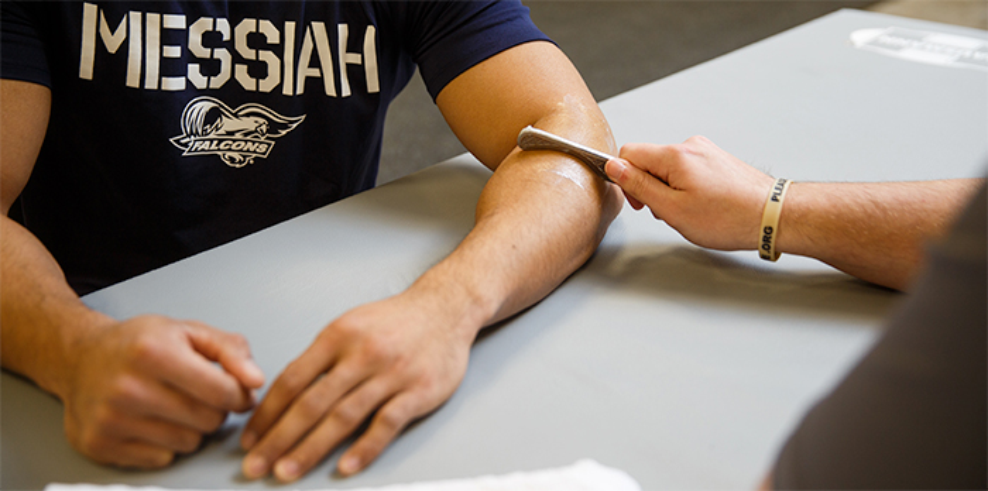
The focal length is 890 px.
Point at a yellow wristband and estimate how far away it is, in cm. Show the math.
Pixel: (772, 220)
Opposite edges: (765, 260), (781, 178)
Apparent span = sqrt((781 - 765)^2 + (260 - 178)^2) = 84 px
Real span: about 6.3 cm
Depth = focal length * real span / apparent span = 890 * 6.3 / 84 = 66.8 cm
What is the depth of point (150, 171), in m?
0.831
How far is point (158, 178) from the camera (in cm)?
83.4
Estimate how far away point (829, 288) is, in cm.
66.7
